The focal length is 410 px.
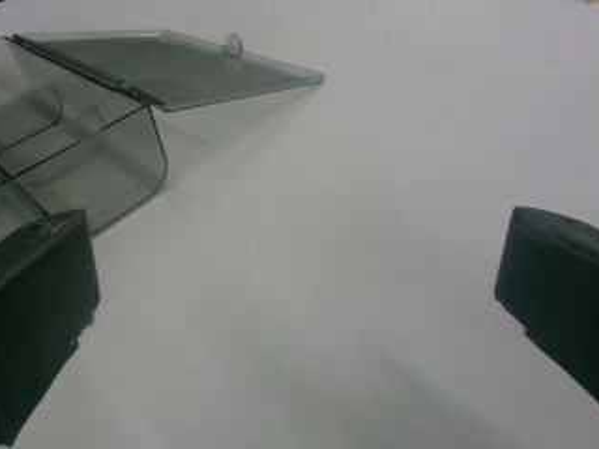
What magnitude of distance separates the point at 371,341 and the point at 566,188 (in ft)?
0.381

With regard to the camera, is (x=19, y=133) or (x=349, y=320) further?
(x=19, y=133)

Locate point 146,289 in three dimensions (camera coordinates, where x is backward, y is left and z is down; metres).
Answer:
(-0.158, 0.061, 0.026)

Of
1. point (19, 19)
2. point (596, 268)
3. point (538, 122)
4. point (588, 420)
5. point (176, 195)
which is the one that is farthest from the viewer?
point (19, 19)

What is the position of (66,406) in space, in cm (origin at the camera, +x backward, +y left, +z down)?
(-12.6, 7.6, 5.9)

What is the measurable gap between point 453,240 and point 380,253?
30mm

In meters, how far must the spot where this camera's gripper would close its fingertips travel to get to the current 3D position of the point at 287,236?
0.062

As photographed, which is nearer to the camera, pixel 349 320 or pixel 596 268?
pixel 596 268

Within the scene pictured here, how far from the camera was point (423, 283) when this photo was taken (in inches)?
6.06

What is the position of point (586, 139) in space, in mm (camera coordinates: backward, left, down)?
(-208, -139, -41)

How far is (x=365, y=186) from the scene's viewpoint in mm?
194

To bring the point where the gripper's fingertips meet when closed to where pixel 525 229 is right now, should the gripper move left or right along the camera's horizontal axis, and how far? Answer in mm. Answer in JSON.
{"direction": "right", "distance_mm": 42}

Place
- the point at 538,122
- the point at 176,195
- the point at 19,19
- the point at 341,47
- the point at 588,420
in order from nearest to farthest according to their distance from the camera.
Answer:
1. the point at 588,420
2. the point at 176,195
3. the point at 538,122
4. the point at 341,47
5. the point at 19,19

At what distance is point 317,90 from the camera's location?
0.261 meters

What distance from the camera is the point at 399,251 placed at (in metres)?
0.165

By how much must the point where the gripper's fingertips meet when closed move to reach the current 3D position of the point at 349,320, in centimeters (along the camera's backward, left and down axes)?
(-3.1, -1.7, 2.7)

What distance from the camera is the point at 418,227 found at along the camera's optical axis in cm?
17.3

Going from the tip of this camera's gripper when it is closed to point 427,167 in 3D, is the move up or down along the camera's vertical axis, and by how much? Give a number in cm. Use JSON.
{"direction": "up", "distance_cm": 3.4}

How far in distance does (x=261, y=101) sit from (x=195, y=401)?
7.35 inches

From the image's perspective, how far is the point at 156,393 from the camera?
0.128 metres

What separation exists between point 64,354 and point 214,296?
0.085 m

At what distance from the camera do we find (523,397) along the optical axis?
0.123m

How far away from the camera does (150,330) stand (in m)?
0.145

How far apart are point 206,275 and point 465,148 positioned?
14.1 centimetres

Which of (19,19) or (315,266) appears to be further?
(19,19)

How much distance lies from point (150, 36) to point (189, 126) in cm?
17.0

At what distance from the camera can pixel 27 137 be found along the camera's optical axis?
24.7 centimetres
